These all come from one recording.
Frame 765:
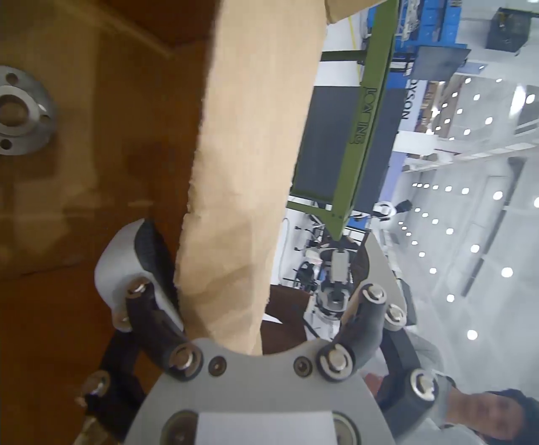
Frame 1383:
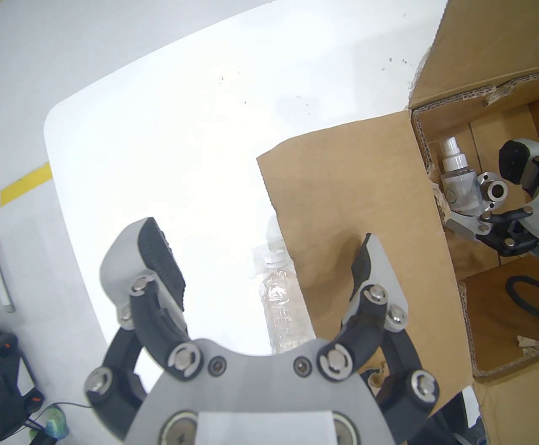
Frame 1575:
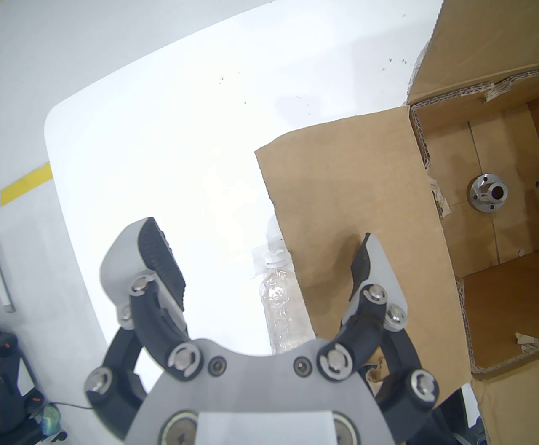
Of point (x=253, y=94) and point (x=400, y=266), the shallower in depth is point (x=400, y=266).
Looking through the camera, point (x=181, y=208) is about 336mm away.
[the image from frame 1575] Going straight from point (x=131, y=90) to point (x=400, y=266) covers 456mm.
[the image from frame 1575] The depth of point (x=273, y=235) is 321mm.
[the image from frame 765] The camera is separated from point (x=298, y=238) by 3160mm.
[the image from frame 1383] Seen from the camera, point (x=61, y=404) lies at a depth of 1156mm.
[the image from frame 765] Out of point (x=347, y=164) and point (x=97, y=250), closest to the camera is point (x=97, y=250).
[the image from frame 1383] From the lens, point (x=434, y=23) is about 262mm away.
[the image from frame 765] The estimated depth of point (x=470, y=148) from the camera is 4508mm.
